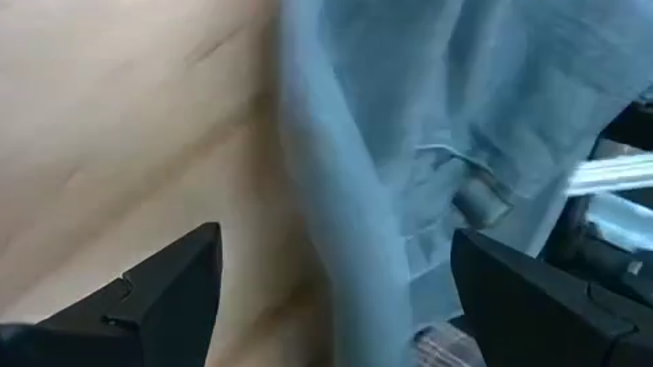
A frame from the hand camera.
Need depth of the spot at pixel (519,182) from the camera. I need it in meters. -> It's about 0.182m away.
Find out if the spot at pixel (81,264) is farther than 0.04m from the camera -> Yes.
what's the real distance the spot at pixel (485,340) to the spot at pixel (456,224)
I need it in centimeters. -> They're about 10.5cm apart.
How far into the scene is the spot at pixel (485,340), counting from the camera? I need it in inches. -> 3.6in, roughly.
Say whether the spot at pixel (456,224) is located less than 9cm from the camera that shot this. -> No.
